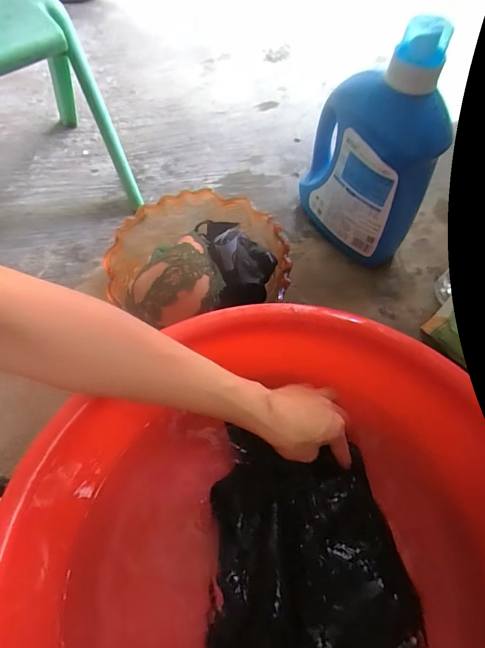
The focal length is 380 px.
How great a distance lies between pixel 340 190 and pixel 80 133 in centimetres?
57.2

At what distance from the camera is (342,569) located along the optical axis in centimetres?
36.9

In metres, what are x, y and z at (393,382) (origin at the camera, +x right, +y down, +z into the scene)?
(0.157, 0.060, 0.395)

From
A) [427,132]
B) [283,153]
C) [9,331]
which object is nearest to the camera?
[9,331]

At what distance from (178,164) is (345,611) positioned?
0.72m

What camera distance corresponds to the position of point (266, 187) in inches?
27.91

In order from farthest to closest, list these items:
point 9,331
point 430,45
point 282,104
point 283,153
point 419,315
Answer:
point 282,104
point 283,153
point 419,315
point 430,45
point 9,331

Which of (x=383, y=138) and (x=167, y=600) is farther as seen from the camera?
(x=383, y=138)

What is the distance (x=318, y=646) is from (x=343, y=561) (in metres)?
0.07

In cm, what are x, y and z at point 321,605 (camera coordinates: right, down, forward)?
(7.4, 26.1, 35.3)

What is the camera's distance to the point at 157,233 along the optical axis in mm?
628

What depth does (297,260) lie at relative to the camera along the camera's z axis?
627 millimetres

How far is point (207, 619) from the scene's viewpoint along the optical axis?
0.34m

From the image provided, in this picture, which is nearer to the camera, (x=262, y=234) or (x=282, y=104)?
(x=262, y=234)

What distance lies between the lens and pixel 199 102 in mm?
831

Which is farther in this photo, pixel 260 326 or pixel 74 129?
pixel 74 129

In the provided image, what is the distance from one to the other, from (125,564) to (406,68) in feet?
1.99

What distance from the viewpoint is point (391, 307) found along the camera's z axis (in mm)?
584

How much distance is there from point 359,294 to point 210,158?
1.310ft

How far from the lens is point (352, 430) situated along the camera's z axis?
428 millimetres

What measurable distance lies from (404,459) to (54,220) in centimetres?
66.1

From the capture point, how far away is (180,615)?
0.35 m

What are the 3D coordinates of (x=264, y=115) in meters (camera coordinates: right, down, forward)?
(0.046, -0.440, 0.802)
